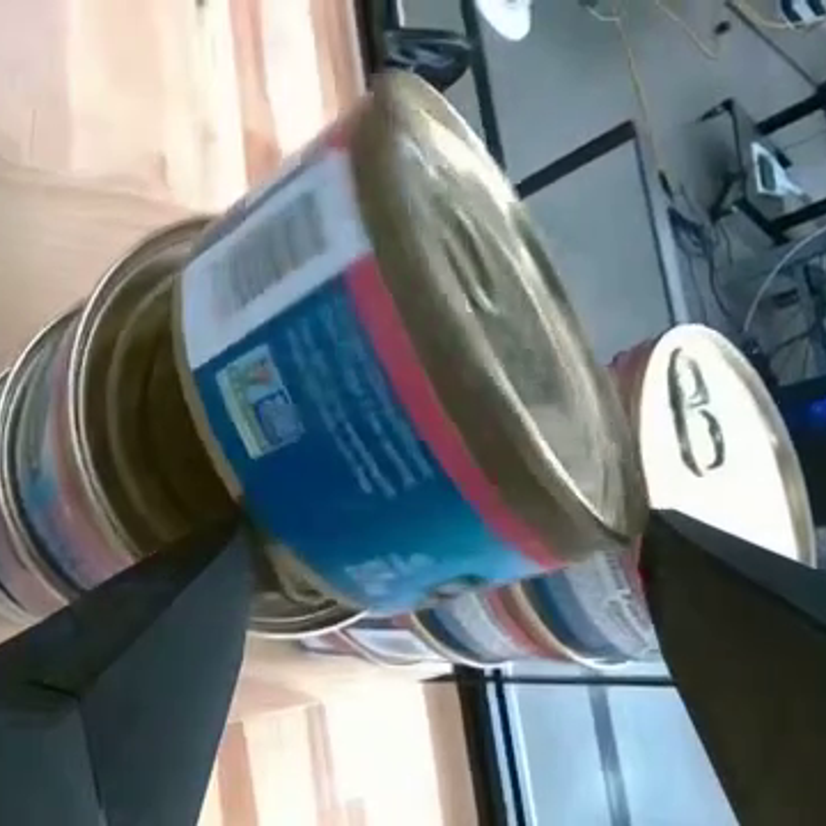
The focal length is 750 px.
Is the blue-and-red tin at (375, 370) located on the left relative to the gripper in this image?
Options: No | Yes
Yes
